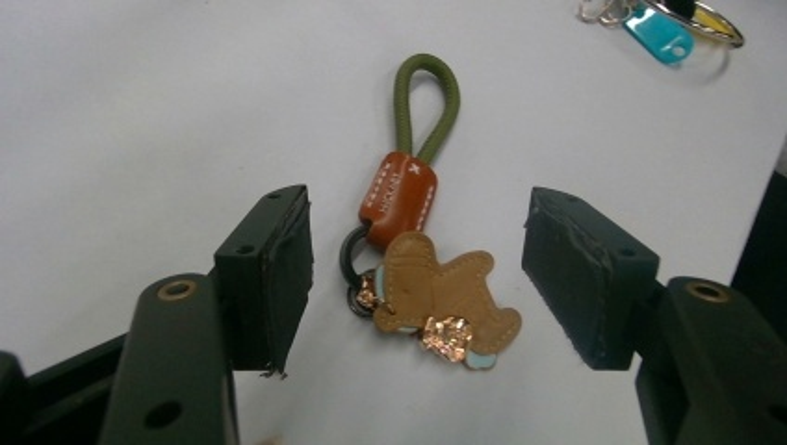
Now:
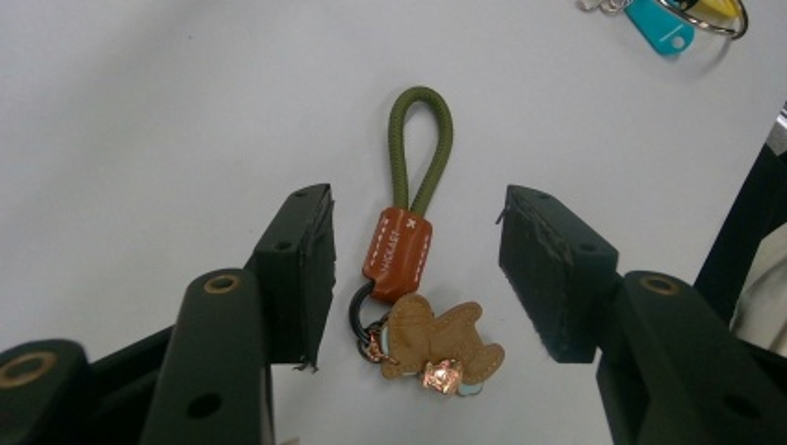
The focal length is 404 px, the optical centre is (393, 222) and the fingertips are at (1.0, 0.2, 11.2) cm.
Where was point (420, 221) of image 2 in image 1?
[424, 169]
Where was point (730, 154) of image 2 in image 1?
[746, 157]
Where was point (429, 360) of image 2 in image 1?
[432, 315]
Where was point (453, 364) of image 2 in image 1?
[460, 323]
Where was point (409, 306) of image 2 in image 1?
[409, 244]
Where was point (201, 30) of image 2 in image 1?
out of view
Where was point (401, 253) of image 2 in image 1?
[402, 196]
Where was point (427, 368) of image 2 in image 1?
[429, 324]
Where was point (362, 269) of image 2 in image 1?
[359, 212]
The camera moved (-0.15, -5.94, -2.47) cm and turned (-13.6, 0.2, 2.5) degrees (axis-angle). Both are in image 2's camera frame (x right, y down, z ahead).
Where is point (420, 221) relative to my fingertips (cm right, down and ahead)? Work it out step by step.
In image 1: (424, 169)
Lens distortion: small
Corrected for the turn = (424, 169) rotated by (13.6, -0.2, -2.5) degrees = (420, 65)
Disparity in y = 65 − 221 = -156 px
Pixels from centre = 65 − 222 = -157 px
Depth = (focal length × move down − pixels from centre × move ahead) / disparity = (404 × (-5.94) − (-157) × (-2.47)) / (-156) = (-2399.76 − 387.79) / (-156) = -2787.55 / (-156) = 17.9 cm
Right of the camera = (x − centre x) × depth / focal length = (420 − 393) × 17.9 / 404 = 1.2 cm
Down from the camera = (y − centre y) × depth / focal length = (221 − 222) × 17.9 / 404 = 0.0 cm
From the fingertips = (right, down, depth) − fingertips = (1.2, 0.0, 17.9) − (1.0, 0.2, 11.2) = (0.2, -0.2, 6.7) cm
Between the fingers? no
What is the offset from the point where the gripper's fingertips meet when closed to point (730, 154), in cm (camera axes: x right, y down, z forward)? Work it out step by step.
In image 1: (746, 157)
Lens distortion: small
Corrected for the turn = (746, 157) rotated by (13.6, -0.2, -2.5) degrees = (764, 36)
Disparity in y = 36 − 154 = -118 px
Pixels from centre = 36 − 222 = -186 px
Depth = (focal length × move down − pixels from centre × move ahead) / disparity = (404 × (-5.94) − (-186) × (-2.47)) / (-118) = (-2399.76 − 459.42) / (-118) = -2859.18 / (-118) = 24.2 cm
Right of the camera ≈ 20.4 cm
Down from the camera ≈ -4.1 cm
From the fingertips = (right, down, depth) − fingertips = (20.4, -4.1, 24.2) − (1.0, 0.2, 11.2) = (19.4, -4.3, 13.0) cm
Between the fingers? no
